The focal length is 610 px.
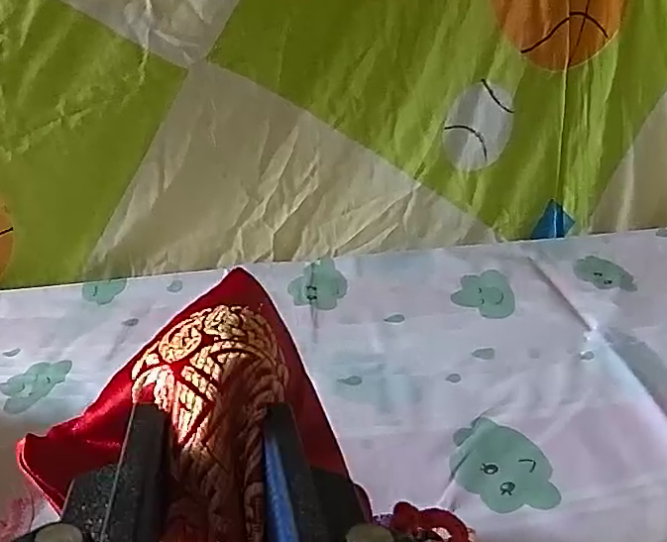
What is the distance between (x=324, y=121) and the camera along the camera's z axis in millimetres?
457

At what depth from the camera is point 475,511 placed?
0.745 feet

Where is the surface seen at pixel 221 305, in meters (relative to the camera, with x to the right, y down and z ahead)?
(-0.025, 0.008, 0.137)

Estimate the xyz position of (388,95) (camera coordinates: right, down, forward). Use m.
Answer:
(0.045, -0.132, 0.451)

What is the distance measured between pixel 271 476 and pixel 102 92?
1.281ft

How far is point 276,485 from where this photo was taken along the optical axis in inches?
3.68

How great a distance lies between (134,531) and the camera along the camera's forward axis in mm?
78

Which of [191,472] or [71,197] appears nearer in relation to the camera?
[191,472]

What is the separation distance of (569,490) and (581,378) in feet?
0.287

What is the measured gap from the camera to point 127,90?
0.415 meters

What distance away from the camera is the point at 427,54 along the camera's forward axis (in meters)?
0.439

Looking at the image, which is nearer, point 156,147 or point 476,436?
point 476,436

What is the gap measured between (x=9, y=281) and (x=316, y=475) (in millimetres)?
474

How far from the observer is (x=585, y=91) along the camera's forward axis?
447 mm

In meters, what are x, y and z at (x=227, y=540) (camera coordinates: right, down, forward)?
(-0.017, 0.047, 0.098)

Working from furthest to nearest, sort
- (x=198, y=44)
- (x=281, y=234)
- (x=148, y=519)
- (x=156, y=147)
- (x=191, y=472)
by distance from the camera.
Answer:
(x=281, y=234)
(x=156, y=147)
(x=198, y=44)
(x=191, y=472)
(x=148, y=519)

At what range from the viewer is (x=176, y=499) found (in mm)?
102

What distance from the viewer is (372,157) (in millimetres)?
470

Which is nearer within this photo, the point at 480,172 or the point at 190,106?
the point at 190,106

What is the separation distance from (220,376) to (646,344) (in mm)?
297

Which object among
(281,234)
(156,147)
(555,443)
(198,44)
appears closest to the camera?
(555,443)

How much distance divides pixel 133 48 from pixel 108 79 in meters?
0.030

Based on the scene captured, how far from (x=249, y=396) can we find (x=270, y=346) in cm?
1.5
